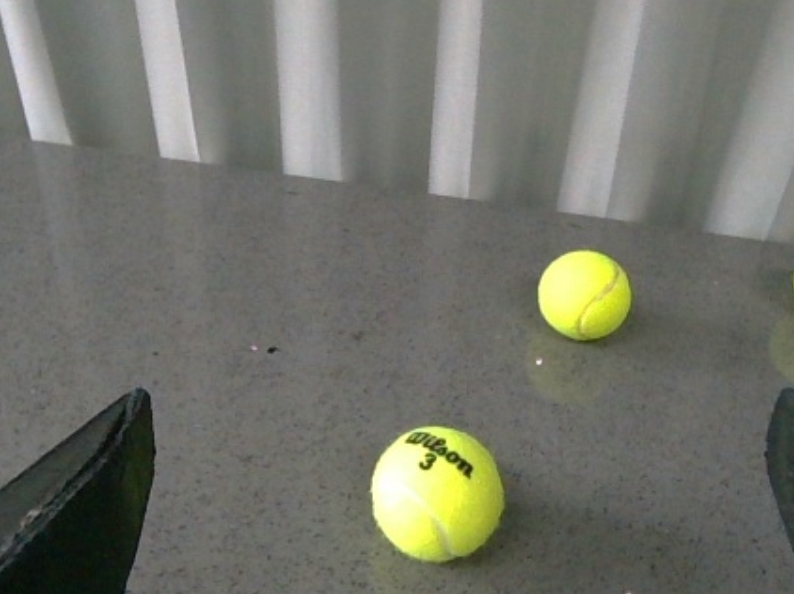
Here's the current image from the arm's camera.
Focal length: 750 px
How far away does the tennis ball sit from the point where this was shot?
=> 361 millimetres
